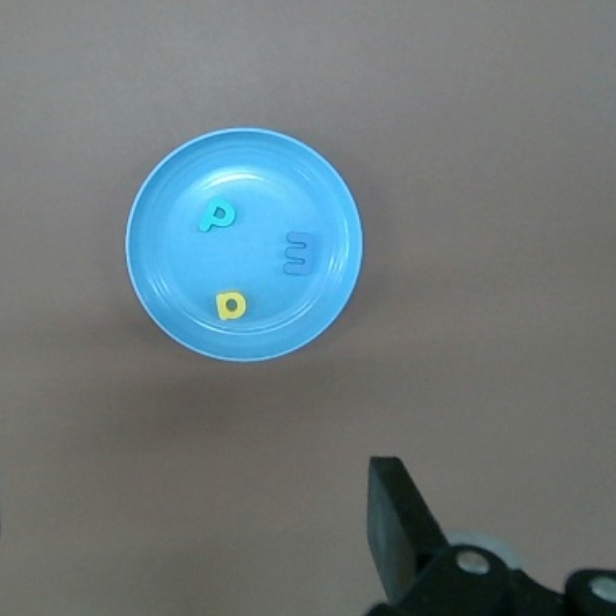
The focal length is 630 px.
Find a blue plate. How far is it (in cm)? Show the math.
Position in the image: (242, 234)
Edges: (127, 244), (361, 244)
Size in the image = 361 - 127 = 234 px
Physical size ~ 19.6 cm
Depth = focal length * physical size / size in the image = 630 * 19.6 / 234 = 52.8 cm
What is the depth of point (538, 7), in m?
0.534
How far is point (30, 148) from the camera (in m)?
0.542
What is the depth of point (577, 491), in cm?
58.2
